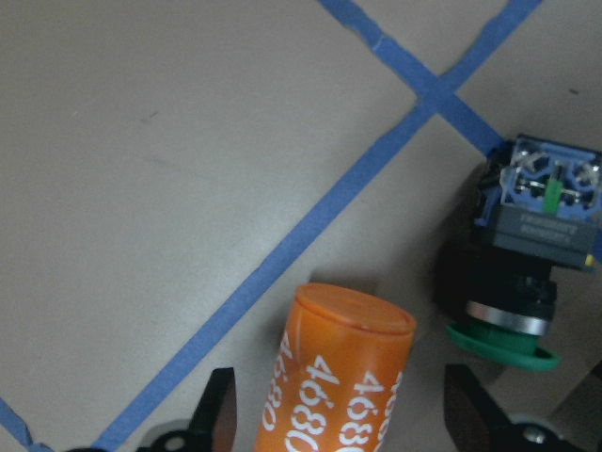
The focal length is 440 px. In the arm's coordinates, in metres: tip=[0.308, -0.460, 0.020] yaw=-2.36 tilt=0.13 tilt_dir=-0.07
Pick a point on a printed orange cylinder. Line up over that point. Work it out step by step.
Printed orange cylinder: pixel (348, 339)
Spot straight below the gripper: (337, 384)
Offset right in the image ≈ 0.004 m
Offset up in the image ≈ 0.021 m
Image right, in the arm's axes = (cos(yaw), sin(yaw)) = (cos(-2.36), sin(-2.36)) = (-0.710, -0.704)
Image up, in the arm's axes = (-sin(yaw), cos(yaw)) = (0.704, -0.710)
Move = offset right * image right + offset up * image up = 0.004 * (-0.710, -0.704) + 0.021 * (0.704, -0.710) = (0.012, -0.018) m
Target = tip + move = (0.308, -0.460) + (0.012, -0.018) = (0.320, -0.478) m
Length of the move = sqrt(0.012^2 + (-0.018)^2) = 0.022 m
Lined up already (within 0.02 m)? 0.022 >= 0.02, so no
